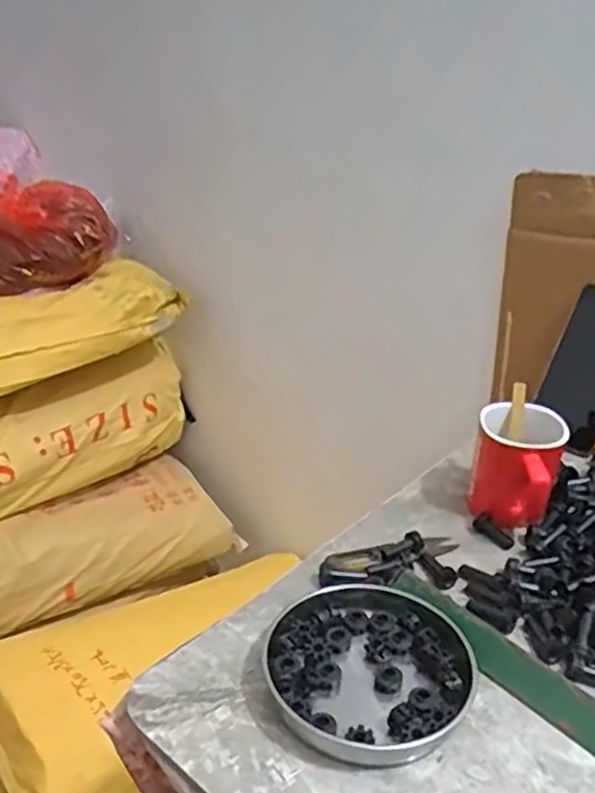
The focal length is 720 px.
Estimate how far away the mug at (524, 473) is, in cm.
62.6
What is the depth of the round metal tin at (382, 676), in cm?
49.1
